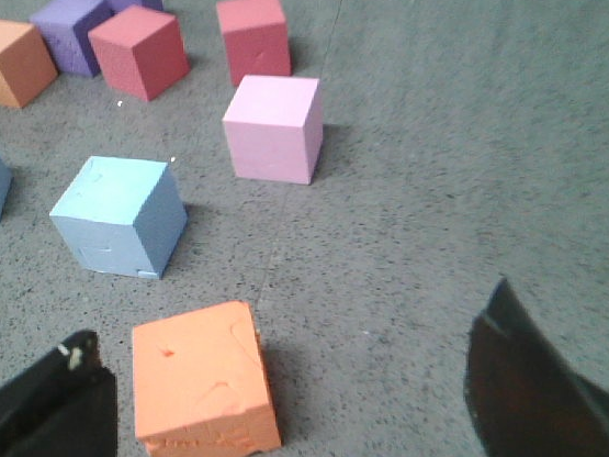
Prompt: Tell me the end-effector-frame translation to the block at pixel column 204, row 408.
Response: left 1.5 inches; down 4.0 inches; forward 4.3 inches

